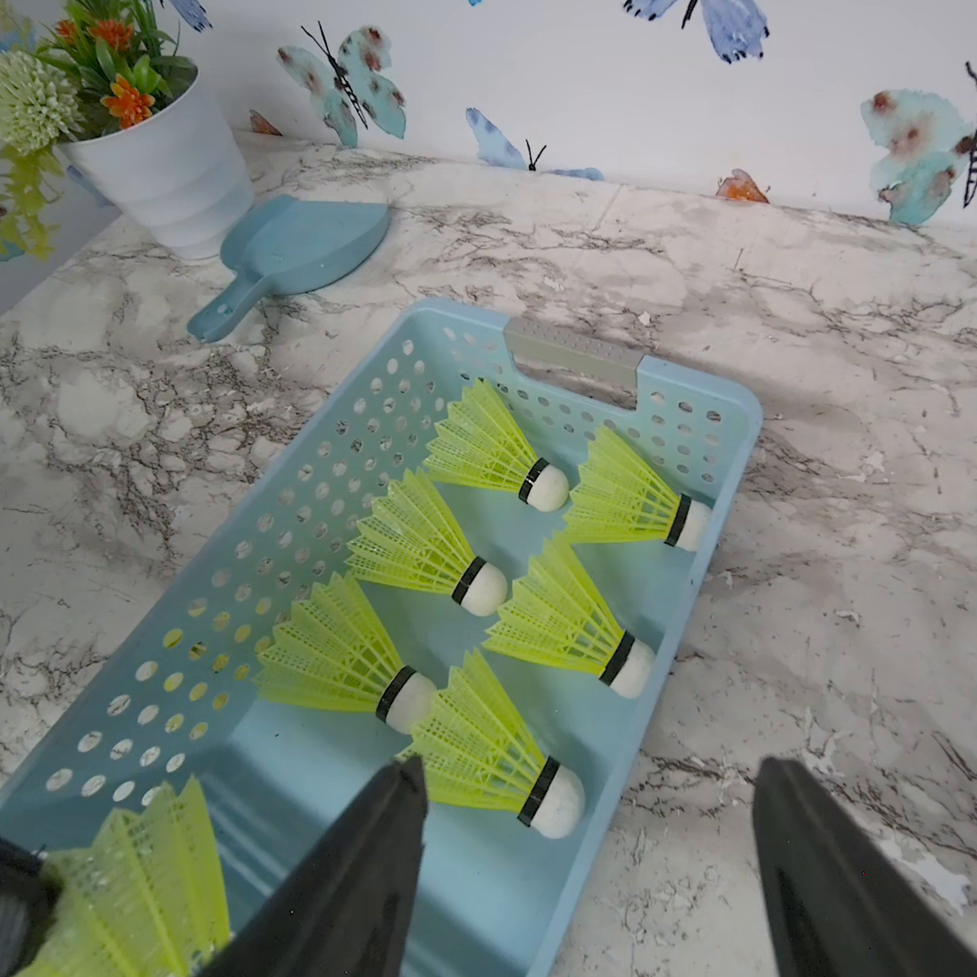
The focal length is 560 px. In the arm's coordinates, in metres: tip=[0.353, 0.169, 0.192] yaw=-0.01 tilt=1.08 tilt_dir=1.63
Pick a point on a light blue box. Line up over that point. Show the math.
Light blue box: at (252, 545)
Going straight down, the gripper lands at: (629, 864)
Gap right in the picture ≈ -0.171 m
Gap up in the picture ≈ 0.115 m
Picture right, in the arm's axes = (cos(yaw), sin(yaw)) = (cos(-0.01), sin(-0.01)) = (1.000, -0.010)
Picture up, in the arm's axes = (-sin(yaw), cos(yaw)) = (0.010, 1.000)
Move = gap right × picture right + gap up × picture up = -0.171 × (1.000, -0.010) + 0.115 × (0.010, 1.000) = (-0.170, 0.117) m
New position = tip + move = (0.353, 0.169) + (-0.170, 0.117) = (0.183, 0.286) m
Distance to move = √((-0.170)² + 0.117²) = 0.206 m
Lined up before the move (within 0.02 m)? 0.206 ≥ 0.02, so no
